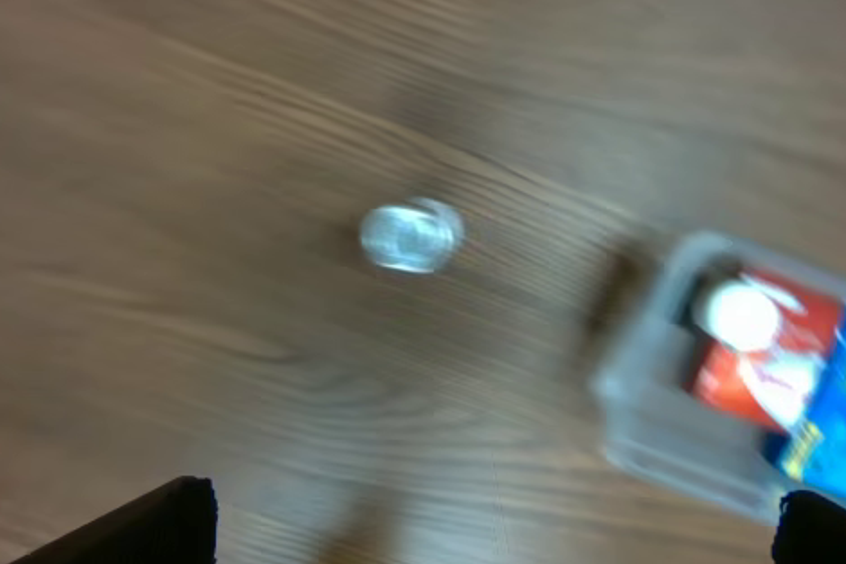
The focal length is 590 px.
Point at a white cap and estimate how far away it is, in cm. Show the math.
Location: (737, 314)
Edges: (703, 294), (774, 336)
Apparent size = sqrt((774 - 703)^2 + (336 - 294)^2) = 82 px
Actual size ≈ 3.8 cm
Depth = focal length * actual size / apparent size = 590 * 3.8 / 82 = 27.3 cm
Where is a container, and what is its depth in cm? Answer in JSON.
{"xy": [677, 444], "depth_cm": 40.9}
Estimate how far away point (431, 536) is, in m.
0.413
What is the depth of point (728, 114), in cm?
37.3
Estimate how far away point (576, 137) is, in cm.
37.2
